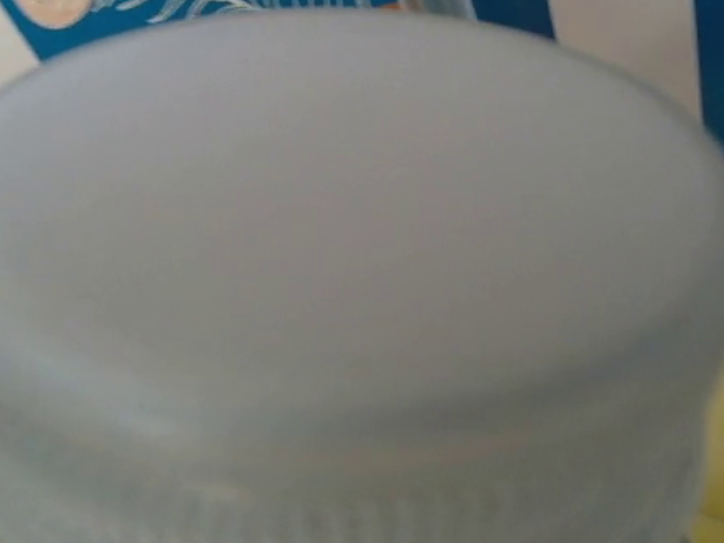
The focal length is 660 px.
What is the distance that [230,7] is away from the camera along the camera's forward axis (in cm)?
45.0

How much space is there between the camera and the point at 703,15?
0.963 ft

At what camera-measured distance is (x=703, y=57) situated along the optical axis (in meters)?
0.308

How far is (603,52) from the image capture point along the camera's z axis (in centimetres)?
37.3

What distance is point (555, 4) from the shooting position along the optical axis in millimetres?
386

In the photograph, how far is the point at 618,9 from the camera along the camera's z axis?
340mm

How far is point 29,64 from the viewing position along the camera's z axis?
41.9 centimetres

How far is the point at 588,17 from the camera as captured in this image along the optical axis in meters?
0.366

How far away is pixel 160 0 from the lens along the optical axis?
43.1 cm
